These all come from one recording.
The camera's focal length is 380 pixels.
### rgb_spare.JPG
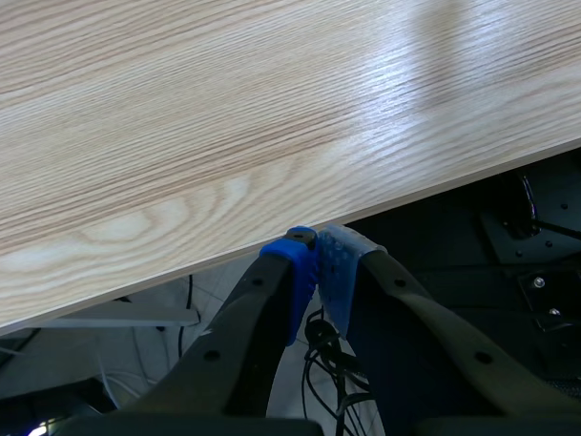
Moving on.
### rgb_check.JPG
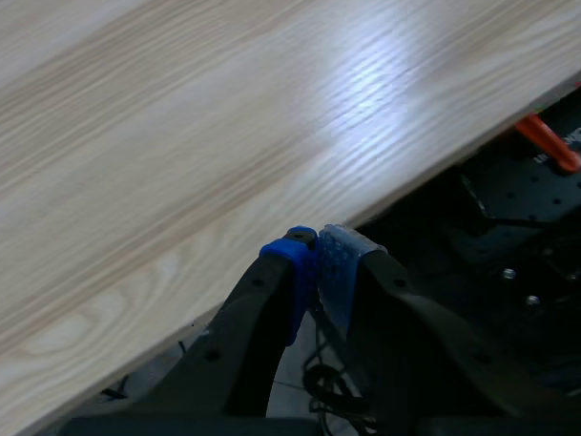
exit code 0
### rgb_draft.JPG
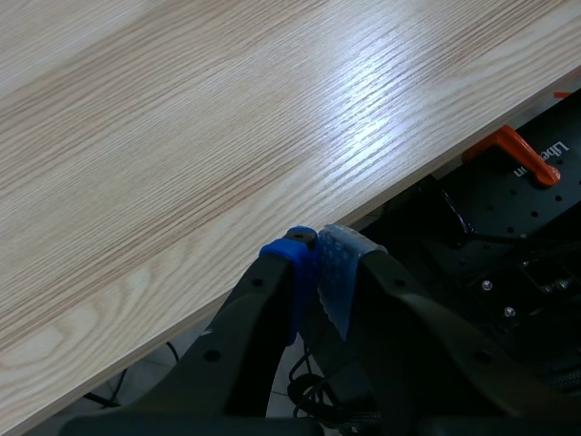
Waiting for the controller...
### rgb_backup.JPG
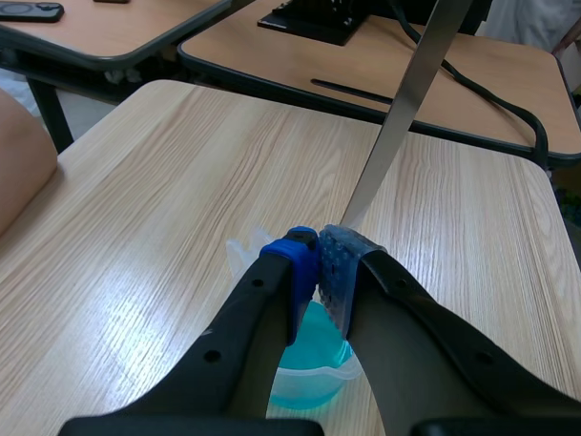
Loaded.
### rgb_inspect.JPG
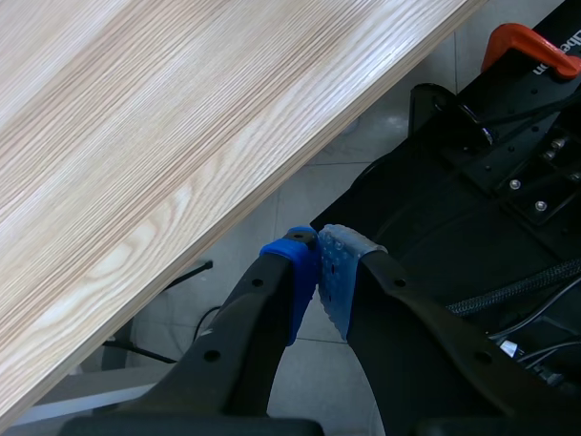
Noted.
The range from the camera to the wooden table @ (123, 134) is 25.7 centimetres.
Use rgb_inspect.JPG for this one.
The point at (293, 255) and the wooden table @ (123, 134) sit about 20.2 centimetres from each other.
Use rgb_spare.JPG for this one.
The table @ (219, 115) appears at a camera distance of 19.6 centimetres.
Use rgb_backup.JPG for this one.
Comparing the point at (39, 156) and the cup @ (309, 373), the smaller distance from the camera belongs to the cup @ (309, 373).
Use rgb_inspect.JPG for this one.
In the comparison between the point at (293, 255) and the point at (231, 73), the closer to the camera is the point at (293, 255).
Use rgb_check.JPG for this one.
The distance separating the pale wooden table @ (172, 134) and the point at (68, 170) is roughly 6.4 centimetres.
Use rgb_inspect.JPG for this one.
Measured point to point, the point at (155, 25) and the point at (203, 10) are 4.0 centimetres apart.
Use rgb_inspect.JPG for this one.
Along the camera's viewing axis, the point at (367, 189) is 42.4 centimetres out.
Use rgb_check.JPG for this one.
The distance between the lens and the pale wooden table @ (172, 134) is 20.8 centimetres.
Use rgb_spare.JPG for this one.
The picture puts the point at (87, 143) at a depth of 20.1 centimetres.
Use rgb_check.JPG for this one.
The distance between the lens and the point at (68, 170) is 21.1 centimetres.
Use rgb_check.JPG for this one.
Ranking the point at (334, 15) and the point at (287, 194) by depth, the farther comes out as the point at (334, 15).
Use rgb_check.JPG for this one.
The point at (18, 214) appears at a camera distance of 20.7 centimetres.
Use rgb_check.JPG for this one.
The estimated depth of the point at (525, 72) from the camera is 18.5 centimetres.
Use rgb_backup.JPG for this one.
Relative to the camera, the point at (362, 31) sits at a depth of 82.0 centimetres.
